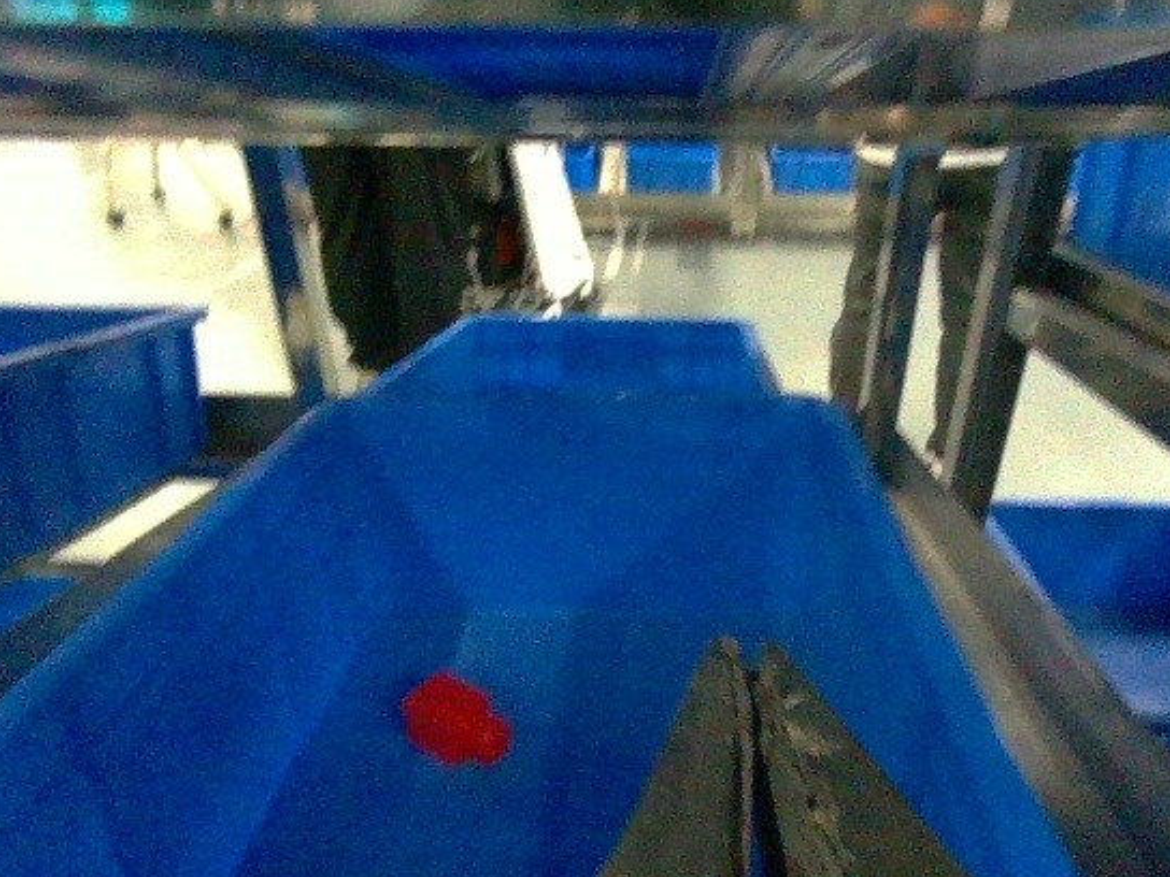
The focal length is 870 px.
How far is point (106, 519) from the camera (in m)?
0.871
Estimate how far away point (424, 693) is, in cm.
49.8
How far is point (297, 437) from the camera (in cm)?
50.3
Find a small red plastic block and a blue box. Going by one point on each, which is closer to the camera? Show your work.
Small red plastic block: at (452, 721), depth ≈ 48.2 cm
Blue box: at (74, 400), depth ≈ 80.4 cm
Compare the depths: 48.2 < 80.4
Closer to the camera: small red plastic block
